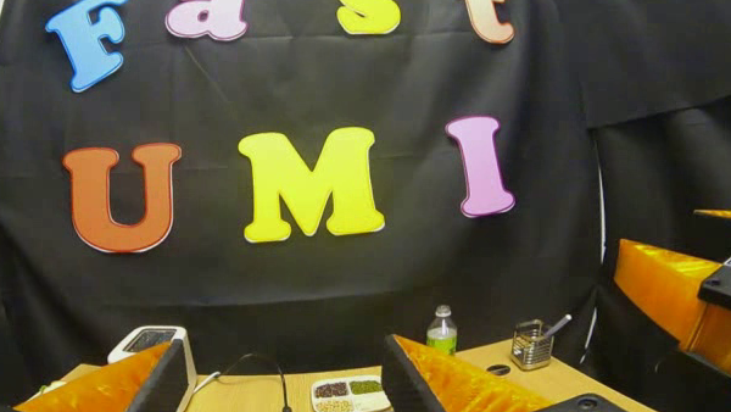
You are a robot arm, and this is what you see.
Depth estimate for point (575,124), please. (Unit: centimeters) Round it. 99 centimeters
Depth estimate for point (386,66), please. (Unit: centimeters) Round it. 96 centimeters
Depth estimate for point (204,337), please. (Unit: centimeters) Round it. 83 centimeters
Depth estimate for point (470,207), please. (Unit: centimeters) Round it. 98 centimeters
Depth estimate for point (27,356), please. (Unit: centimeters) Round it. 65 centimeters
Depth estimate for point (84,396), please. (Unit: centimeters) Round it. 8 centimeters
